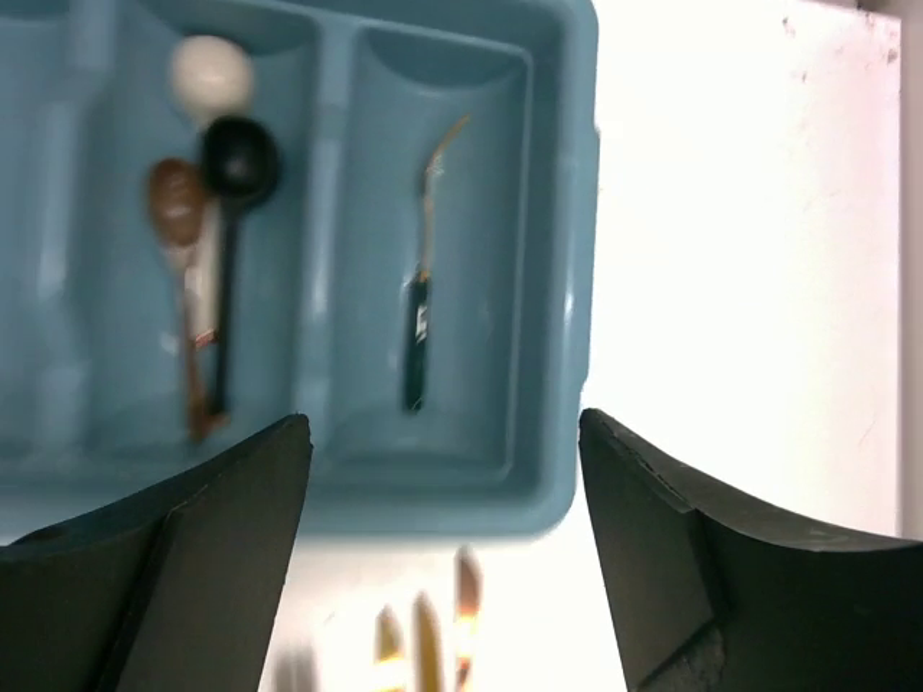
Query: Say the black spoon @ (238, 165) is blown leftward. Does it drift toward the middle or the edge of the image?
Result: The edge
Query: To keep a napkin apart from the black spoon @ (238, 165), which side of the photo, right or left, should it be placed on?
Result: Right
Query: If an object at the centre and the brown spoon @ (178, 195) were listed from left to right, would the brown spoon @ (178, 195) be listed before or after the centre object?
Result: Before
